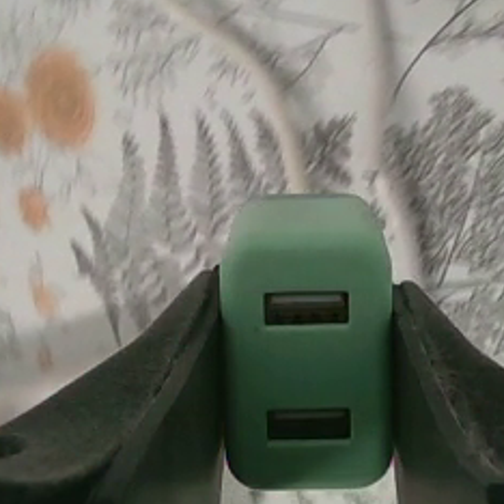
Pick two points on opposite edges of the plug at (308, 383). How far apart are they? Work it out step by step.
Actual size: about 4.4 cm
Edges: (303, 197), (312, 487)
Apparent size = sqrt((312 - 303)^2 + (487 - 197)^2) = 290 px
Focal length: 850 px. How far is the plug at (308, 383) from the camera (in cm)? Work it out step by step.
Depth = focal length * actual size / apparent size = 850 * 4.4 / 290 = 12.9 cm
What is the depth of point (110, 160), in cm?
33.0
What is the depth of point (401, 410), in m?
0.099
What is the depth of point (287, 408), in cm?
12.6
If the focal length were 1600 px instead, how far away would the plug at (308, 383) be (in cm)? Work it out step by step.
Depth = focal length * actual size / apparent size = 1600 * 4.4 / 290 = 24.3 cm
